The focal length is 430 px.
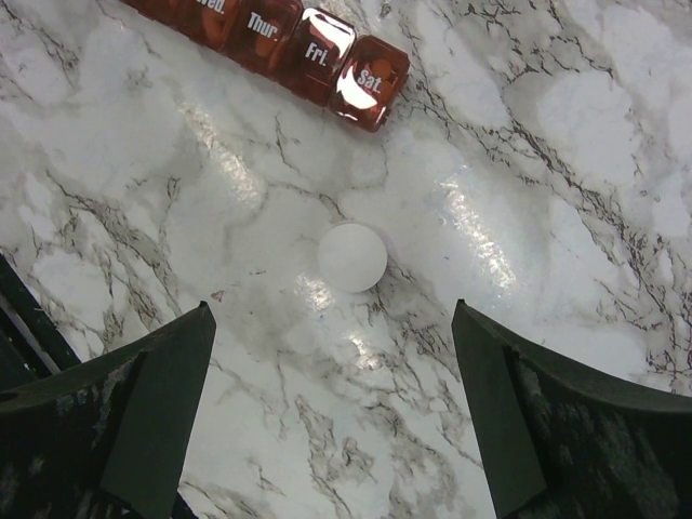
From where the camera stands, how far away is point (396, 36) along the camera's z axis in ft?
0.715

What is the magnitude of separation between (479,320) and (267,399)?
182mm

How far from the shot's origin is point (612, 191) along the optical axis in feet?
0.729

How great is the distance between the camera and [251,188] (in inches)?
9.52

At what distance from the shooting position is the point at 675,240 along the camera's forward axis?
22.4 centimetres

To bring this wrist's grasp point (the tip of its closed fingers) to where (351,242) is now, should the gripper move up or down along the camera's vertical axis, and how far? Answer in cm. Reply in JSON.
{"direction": "up", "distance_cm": 3.0}

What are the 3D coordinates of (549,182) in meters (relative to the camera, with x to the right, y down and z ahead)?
(0.107, -0.042, 0.224)

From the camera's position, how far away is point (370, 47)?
199mm

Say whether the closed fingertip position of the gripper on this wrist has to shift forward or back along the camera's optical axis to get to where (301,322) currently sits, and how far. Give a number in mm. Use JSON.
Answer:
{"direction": "forward", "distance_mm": 106}

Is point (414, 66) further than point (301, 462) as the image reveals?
No

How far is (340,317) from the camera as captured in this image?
0.252 meters

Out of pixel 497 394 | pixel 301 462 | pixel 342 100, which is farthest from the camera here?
pixel 301 462

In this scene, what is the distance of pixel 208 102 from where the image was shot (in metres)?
0.235

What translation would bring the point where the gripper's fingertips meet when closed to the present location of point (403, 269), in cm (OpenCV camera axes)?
(3.7, -1.5, 9.3)

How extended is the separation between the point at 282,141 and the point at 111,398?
177mm

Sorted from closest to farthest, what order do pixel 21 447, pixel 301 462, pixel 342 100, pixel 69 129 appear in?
pixel 21 447 < pixel 342 100 < pixel 69 129 < pixel 301 462

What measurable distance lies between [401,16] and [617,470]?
0.220 metres

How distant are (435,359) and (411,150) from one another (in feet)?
0.397

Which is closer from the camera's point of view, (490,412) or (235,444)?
(490,412)

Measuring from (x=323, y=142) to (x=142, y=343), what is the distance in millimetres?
155

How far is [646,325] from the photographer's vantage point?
0.769 feet

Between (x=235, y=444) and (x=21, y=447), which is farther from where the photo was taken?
(x=235, y=444)

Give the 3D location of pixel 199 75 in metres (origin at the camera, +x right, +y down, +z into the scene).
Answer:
(-0.082, -0.103, 0.232)

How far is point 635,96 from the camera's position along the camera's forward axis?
8.34 inches

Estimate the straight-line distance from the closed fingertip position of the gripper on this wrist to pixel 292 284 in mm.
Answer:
106

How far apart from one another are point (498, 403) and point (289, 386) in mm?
180

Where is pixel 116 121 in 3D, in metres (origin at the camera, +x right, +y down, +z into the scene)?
(-0.134, -0.081, 0.242)
